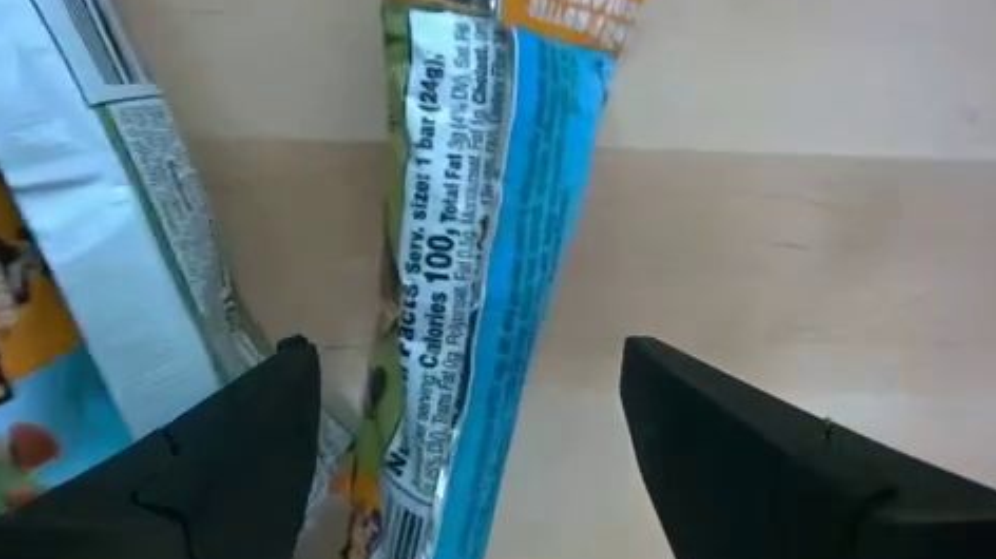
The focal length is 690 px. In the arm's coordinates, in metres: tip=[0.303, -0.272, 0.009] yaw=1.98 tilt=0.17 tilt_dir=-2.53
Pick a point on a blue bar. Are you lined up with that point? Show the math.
Blue bar: pixel (477, 264)
Where the gripper would land: (488, 372)
Error right in the image: about -0.002 m
Error up in the image: about 0.020 m
Image right, in the arm's axes = (cos(yaw), sin(yaw)) = (cos(1.98), sin(1.98)) = (-0.398, 0.917)
Image up, in the arm's axes = (-sin(yaw), cos(yaw)) = (-0.917, -0.398)
Move = error right * image right + error up * image up = -0.002 * (-0.398, 0.917) + 0.020 * (-0.917, -0.398) = (-0.018, -0.010) m
Target = tip + move = (0.303, -0.272) + (-0.018, -0.010) = (0.285, -0.282) m
Distance to move = sqrt((-0.018)^2 + (-0.010)^2) = 0.021 m
Lined up (within 0.02 m)? 0.021 >= 0.02, so no
